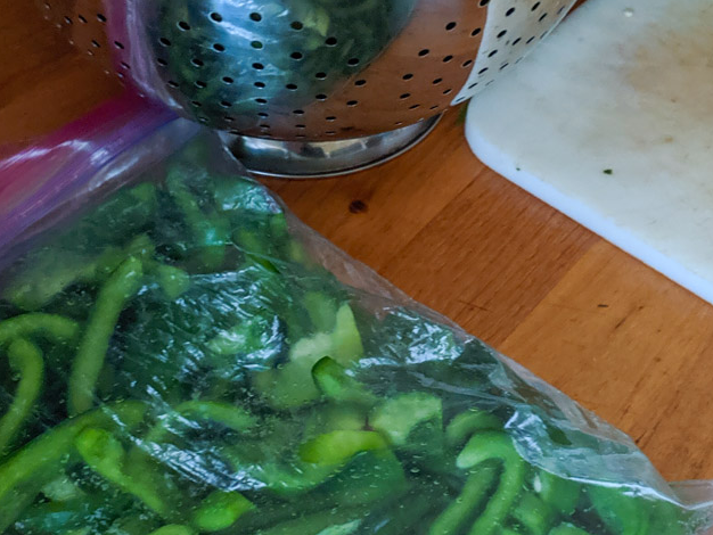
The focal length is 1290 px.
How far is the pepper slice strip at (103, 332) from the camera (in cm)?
51.1
